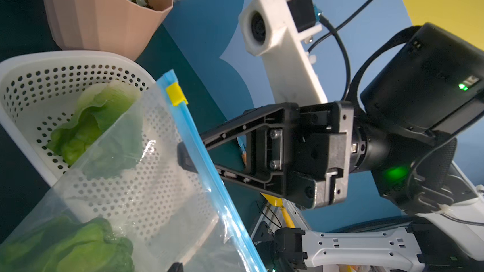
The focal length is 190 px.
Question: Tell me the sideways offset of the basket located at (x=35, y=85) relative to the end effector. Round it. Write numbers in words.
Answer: twenty-eight centimetres to the left

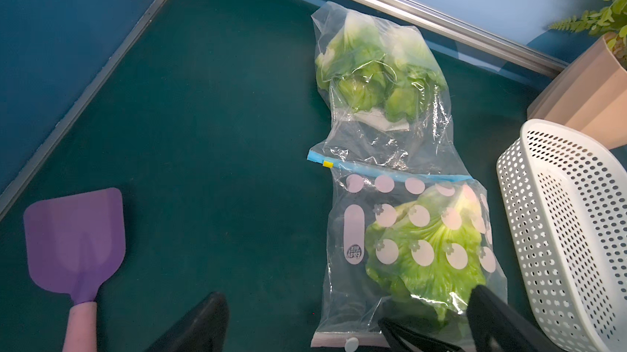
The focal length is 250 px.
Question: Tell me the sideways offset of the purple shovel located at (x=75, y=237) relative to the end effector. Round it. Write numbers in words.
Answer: twenty-six centimetres to the left

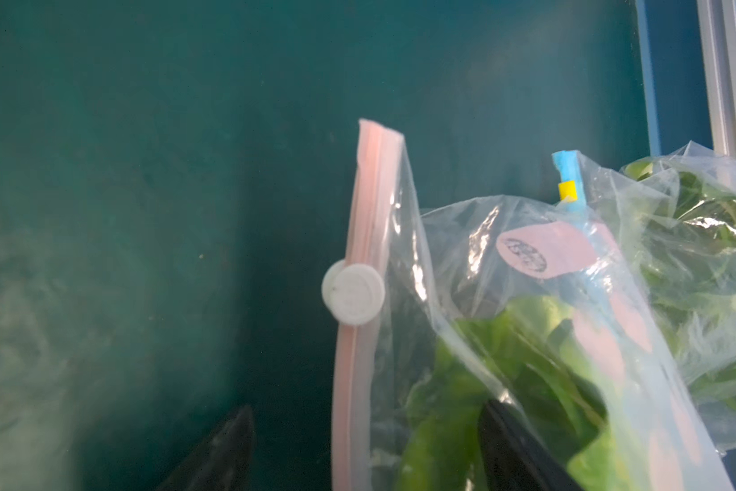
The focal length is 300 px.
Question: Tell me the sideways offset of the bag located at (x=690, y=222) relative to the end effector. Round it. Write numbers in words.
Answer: twenty-seven centimetres to the right

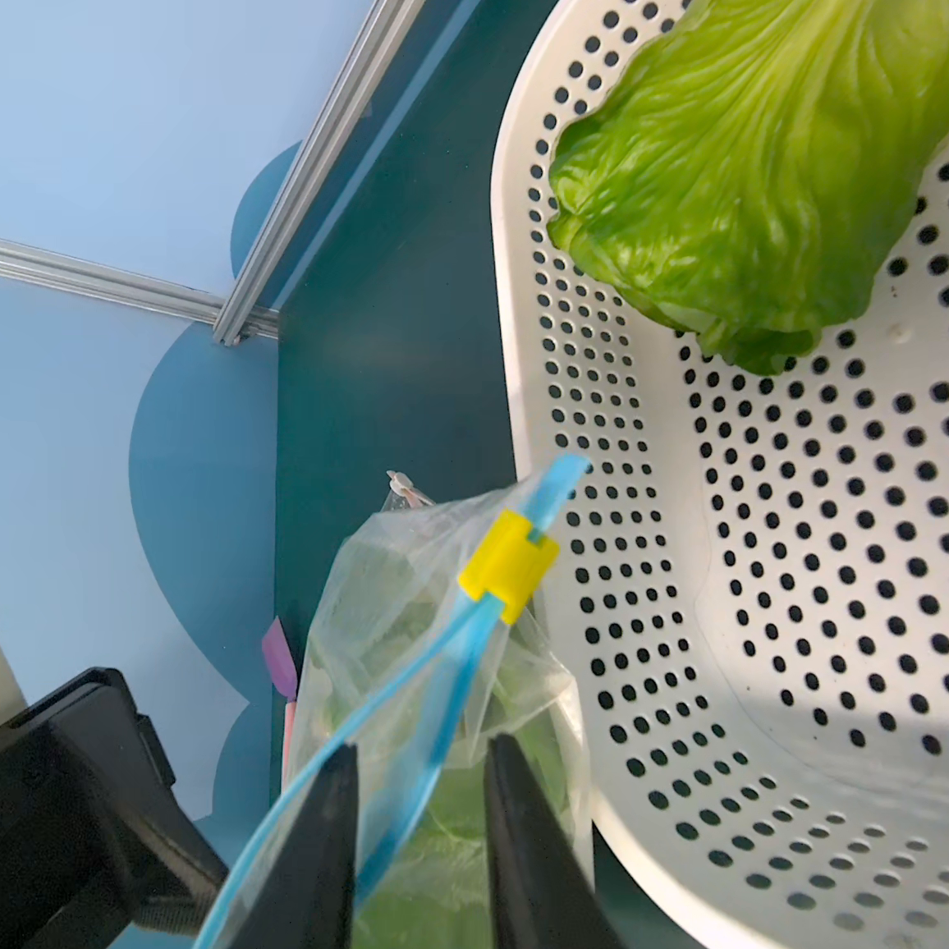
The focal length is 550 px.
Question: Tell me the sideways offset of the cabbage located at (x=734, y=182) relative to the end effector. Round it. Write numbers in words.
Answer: ten centimetres to the right

